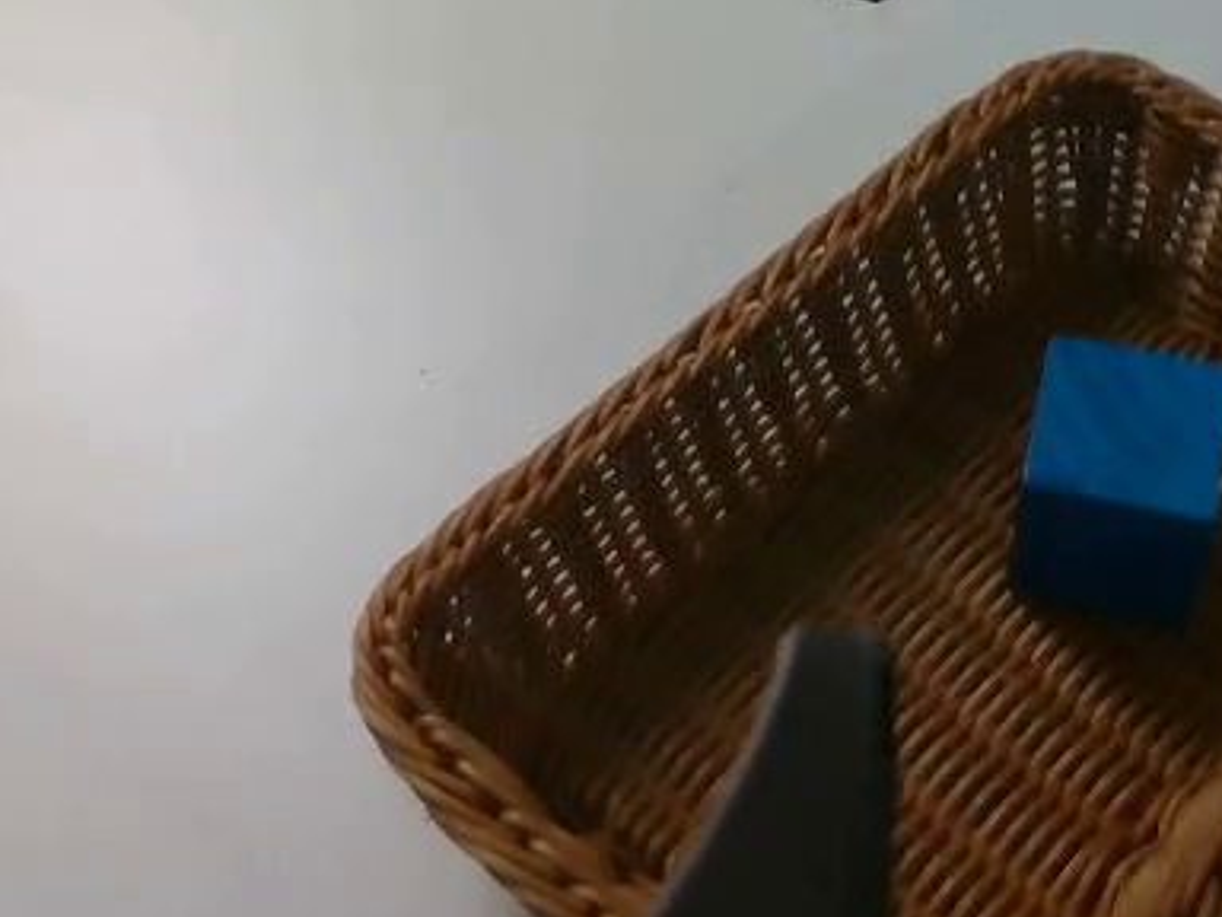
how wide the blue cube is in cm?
4.7
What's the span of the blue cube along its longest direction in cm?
7.1
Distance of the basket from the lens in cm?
54.7
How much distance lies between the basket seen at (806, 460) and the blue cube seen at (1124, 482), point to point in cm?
10.1
